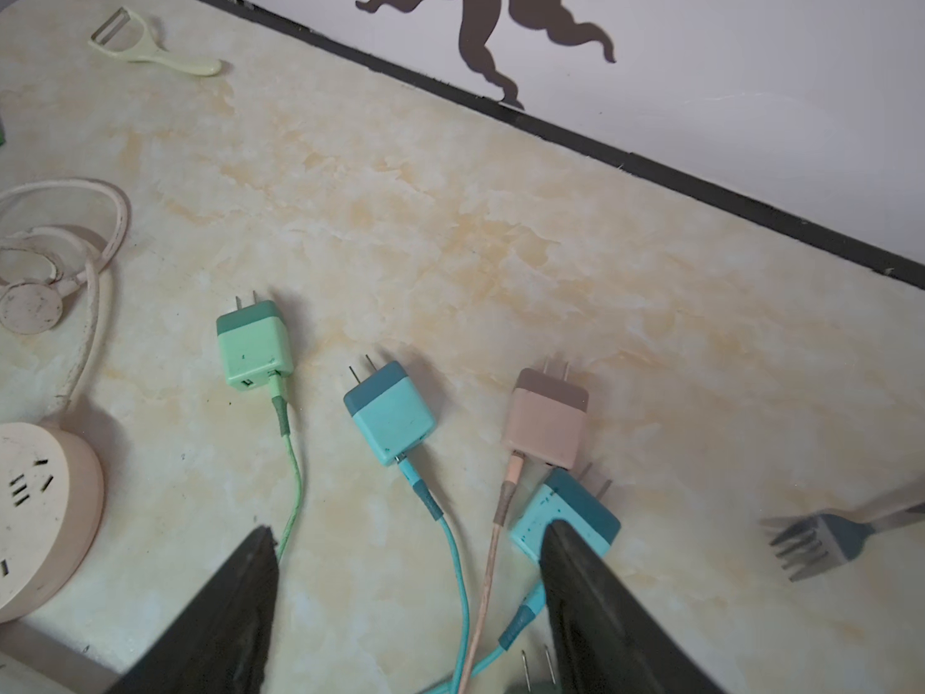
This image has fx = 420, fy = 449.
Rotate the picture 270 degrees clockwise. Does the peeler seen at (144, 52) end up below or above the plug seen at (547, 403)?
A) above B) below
B
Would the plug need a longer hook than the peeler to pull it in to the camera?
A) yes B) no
B
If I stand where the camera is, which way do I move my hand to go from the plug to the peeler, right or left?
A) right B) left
B
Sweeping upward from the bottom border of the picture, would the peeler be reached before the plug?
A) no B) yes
A
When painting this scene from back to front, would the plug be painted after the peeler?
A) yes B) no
A
